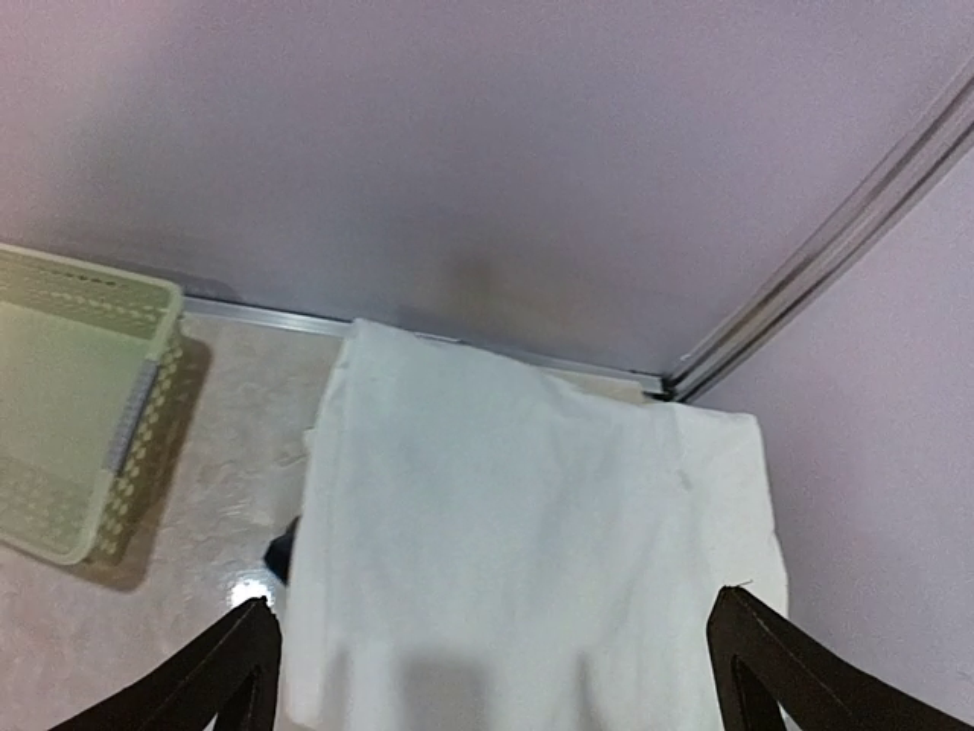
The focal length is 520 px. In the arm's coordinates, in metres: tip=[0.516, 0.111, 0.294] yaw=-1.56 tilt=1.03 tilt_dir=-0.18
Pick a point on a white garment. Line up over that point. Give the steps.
White garment: pixel (519, 544)
Where the gripper would land: (409, 645)
Gap right in the image ≈ 0.050 m
Gap up in the image ≈ 0.047 m
Image right, in the arm's axes = (cos(yaw), sin(yaw)) = (cos(-1.56), sin(-1.56)) = (0.011, -1.000)
Image up, in the arm's axes = (-sin(yaw), cos(yaw)) = (1.000, 0.011)
Move = gap right · image right + gap up · image up = 0.050 · (0.011, -1.000) + 0.047 · (1.000, 0.011) = (0.048, -0.049) m
New position = tip + move = (0.516, 0.111) + (0.048, -0.049) = (0.564, 0.062) m
Distance to move = √(0.048² + (-0.049)²) = 0.069 m
Lined up before moving (within 0.02 m)? 0.069 ≥ 0.02, so no
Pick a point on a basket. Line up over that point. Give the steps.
Basket: pixel (89, 334)
Where the gripper would land: (409, 645)
Gap right in the image ≈ -0.281 m
Gap up in the image ≈ 0.216 m
Image right, in the arm's axes = (cos(yaw), sin(yaw)) = (cos(-1.56), sin(-1.56)) = (0.011, -1.000)
Image up, in the arm's axes = (-sin(yaw), cos(yaw)) = (1.000, 0.011)
Move = gap right · image right + gap up · image up = -0.281 · (0.011, -1.000) + 0.216 · (1.000, 0.011) = (0.213, 0.283) m
New position = tip + move = (0.516, 0.111) + (0.213, 0.283) = (0.729, 0.394) m
Distance to move = √(0.213² + 0.283²) = 0.354 m
Lined up before moving (within 0.02 m)? 0.354 ≥ 0.02, so no
